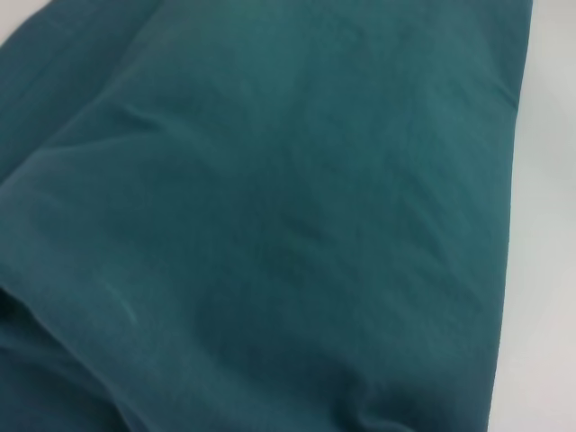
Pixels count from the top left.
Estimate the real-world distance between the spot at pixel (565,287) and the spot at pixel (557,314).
0.8 inches.
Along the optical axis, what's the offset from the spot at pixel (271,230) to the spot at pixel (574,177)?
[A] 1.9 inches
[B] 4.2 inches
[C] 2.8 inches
B
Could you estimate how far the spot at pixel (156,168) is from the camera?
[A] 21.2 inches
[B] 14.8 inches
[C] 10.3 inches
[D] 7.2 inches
C
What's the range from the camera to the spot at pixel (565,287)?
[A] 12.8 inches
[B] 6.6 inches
A
